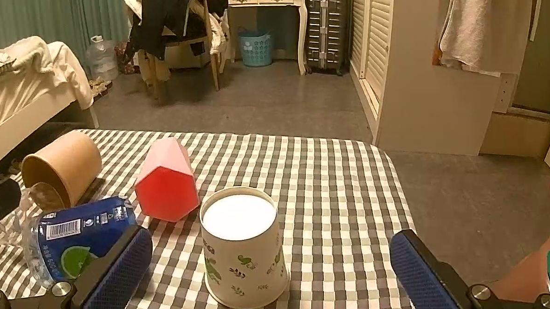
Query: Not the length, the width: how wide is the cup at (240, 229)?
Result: 5.6 cm.
